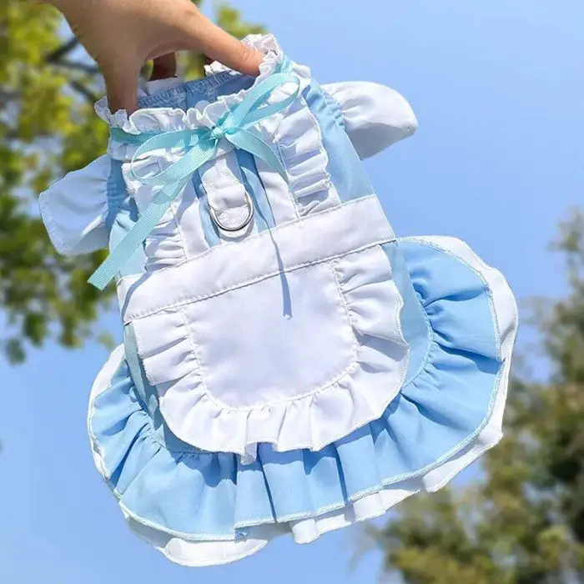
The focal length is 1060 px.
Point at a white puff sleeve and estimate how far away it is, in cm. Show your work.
Pixel: (78, 209)
Edges: (65, 254), (97, 158)
Size in pixels = sqrt((97 - 65)^2 + (254 - 158)^2) = 101 px
Physical size: about 5.9 cm
Distance = focal length * physical size / size in pixels = 1060 * 5.9 / 101 = 61.9 cm
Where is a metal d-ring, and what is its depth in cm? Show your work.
Pixel: (235, 227)
Edges: (214, 223), (253, 210)
Size in pixels = sqrt((253 - 214)^2 + (223 - 210)^2) = 41 px
Physical size: about 2.3 cm
Distance = focal length * physical size / size in pixels = 1060 * 2.3 / 41 = 59.5 cm
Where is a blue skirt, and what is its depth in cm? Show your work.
Pixel: (349, 465)
Edges: (125, 515), (512, 341)
Size in pixels = sqrt((512 - 125)^2 + (515 - 341)^2) = 424 px
Physical size: about 25.4 cm
Distance = focal length * physical size / size in pixels = 1060 * 25.4 / 424 = 63.5 cm
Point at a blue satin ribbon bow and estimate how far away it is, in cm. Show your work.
Pixel: (193, 161)
Edges: (90, 278), (292, 74)
Size in pixels = sqrt((292 - 90)^2 + (278 - 74)^2) = 287 px
Physical size: about 16.3 cm
Distance = focal length * physical size / size in pixels = 1060 * 16.3 / 287 = 60.2 cm
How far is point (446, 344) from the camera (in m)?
0.648
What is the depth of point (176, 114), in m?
0.607
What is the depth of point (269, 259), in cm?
61.2
